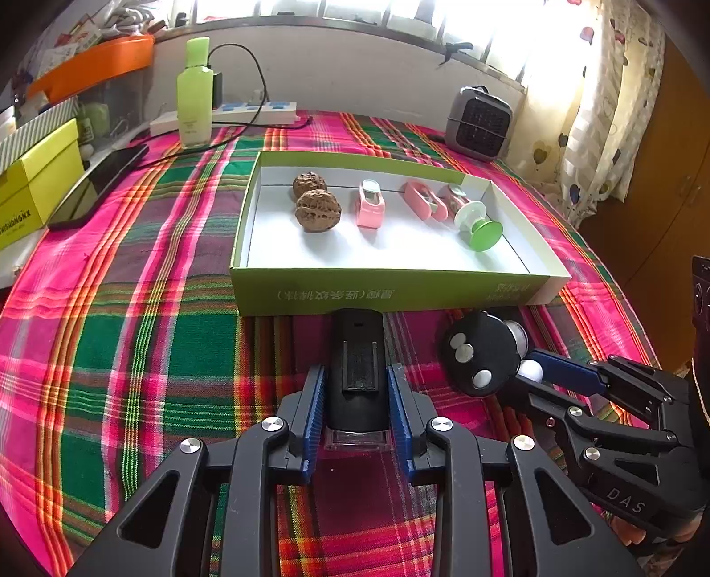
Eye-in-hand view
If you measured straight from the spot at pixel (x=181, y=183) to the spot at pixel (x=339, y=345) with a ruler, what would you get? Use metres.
0.232 metres
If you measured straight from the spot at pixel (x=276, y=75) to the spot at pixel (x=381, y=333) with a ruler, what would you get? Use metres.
0.609 metres
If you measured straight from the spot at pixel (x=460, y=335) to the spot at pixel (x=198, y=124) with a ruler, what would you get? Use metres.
0.367 metres
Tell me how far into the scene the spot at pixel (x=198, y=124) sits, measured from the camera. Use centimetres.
26.1 centimetres
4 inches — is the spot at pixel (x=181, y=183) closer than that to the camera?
no
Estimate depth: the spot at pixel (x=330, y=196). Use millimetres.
179 millimetres
